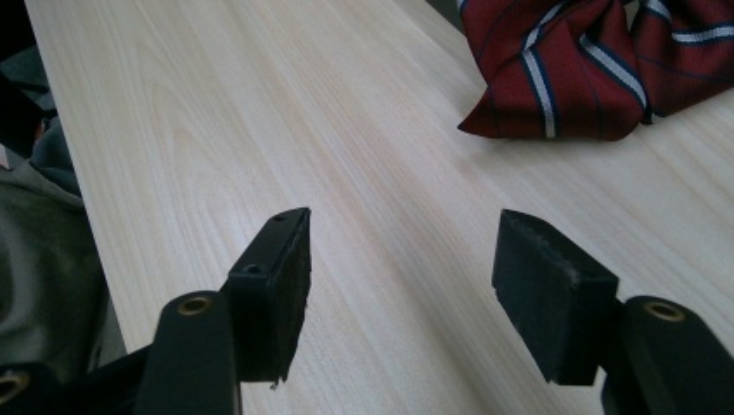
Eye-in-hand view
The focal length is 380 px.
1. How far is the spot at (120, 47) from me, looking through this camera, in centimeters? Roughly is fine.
26
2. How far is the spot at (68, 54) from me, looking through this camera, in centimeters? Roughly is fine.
27
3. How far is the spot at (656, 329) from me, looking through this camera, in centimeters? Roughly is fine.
6
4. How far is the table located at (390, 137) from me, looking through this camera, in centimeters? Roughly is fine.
19
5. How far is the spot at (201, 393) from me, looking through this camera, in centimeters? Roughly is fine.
5
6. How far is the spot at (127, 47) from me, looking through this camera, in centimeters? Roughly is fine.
26
